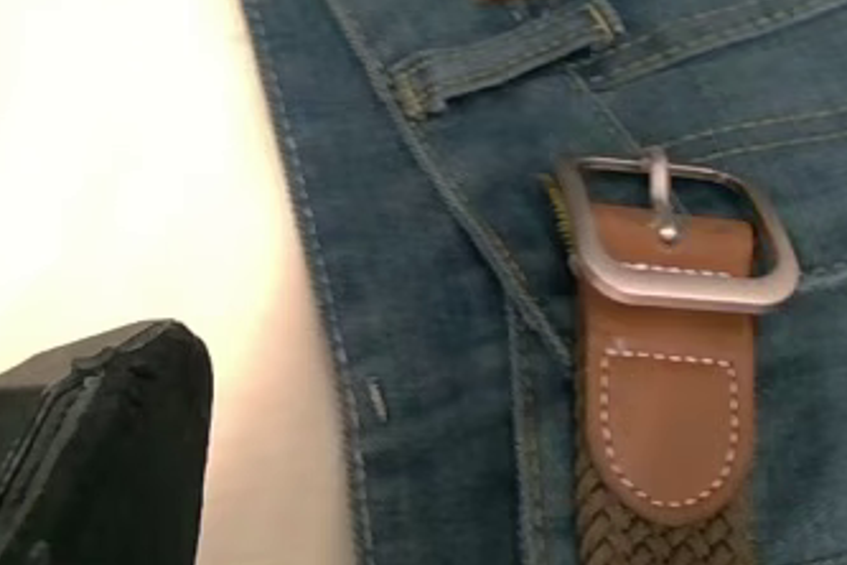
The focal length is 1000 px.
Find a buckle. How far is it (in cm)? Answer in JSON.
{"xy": [639, 283], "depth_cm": 17.2}
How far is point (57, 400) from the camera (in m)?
0.07
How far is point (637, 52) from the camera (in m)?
0.22
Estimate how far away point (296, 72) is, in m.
0.22
